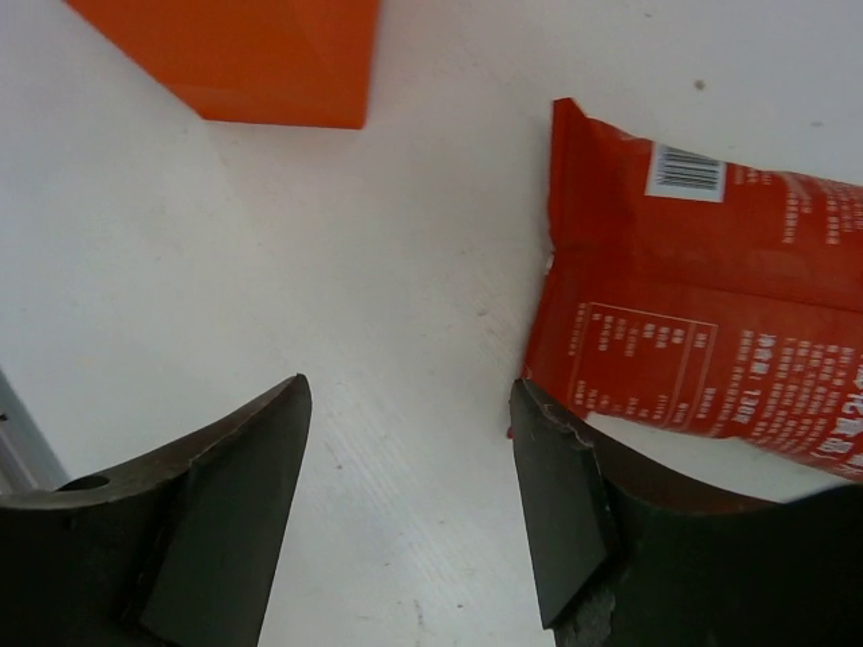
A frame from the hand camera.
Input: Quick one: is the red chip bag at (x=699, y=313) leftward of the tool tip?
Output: nope
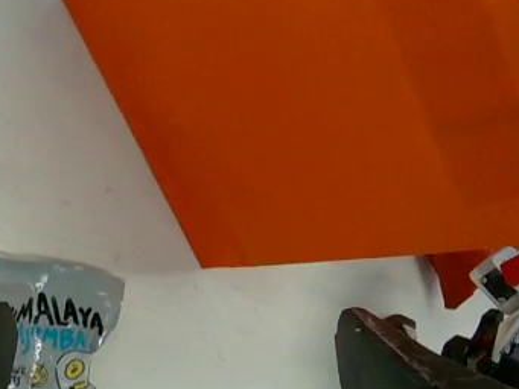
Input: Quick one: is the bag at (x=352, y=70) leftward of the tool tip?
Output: nope
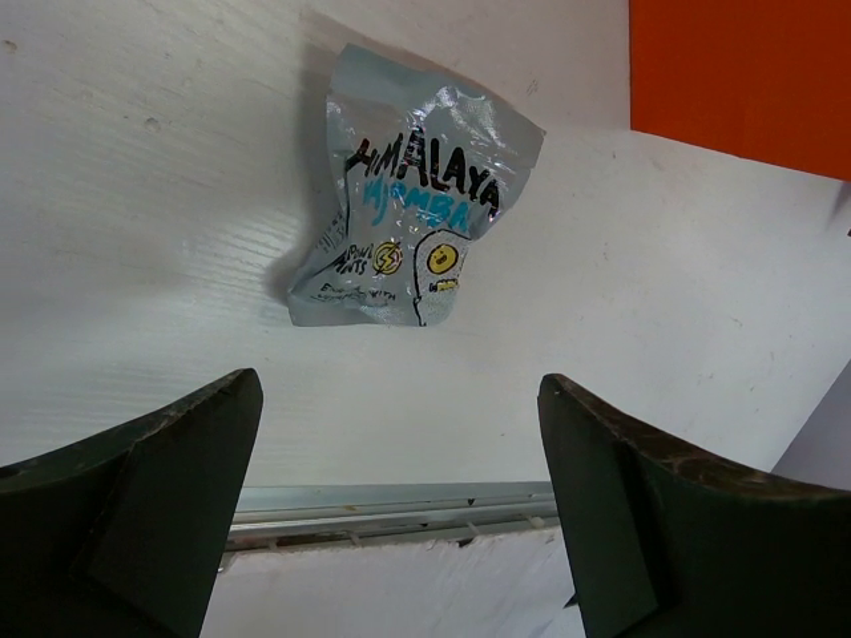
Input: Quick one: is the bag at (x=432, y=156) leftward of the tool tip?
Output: nope
